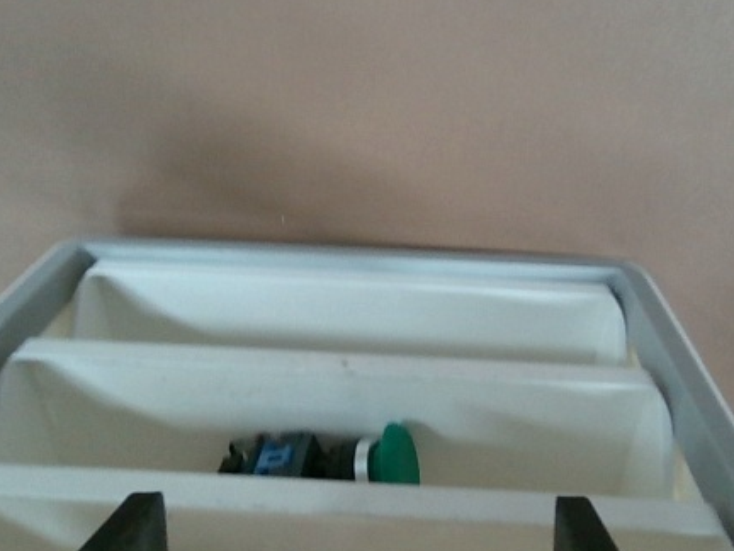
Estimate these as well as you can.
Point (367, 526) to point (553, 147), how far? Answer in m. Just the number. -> 0.184
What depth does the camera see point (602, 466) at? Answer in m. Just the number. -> 0.264
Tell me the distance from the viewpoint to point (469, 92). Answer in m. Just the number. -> 0.285
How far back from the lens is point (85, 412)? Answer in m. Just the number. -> 0.275
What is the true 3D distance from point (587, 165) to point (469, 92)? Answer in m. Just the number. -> 0.063
